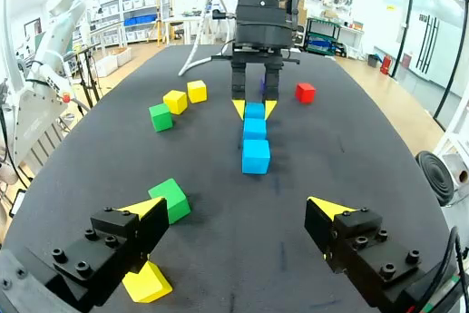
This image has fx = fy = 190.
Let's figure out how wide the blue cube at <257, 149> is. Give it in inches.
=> 1.2 in
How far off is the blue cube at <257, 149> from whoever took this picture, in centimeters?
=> 22.4 cm
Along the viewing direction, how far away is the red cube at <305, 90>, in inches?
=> 14.3 in
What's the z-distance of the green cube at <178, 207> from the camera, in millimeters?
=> 164 mm
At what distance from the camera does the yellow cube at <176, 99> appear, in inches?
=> 11.9 in
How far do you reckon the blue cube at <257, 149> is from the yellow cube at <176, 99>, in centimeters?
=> 16.8 cm
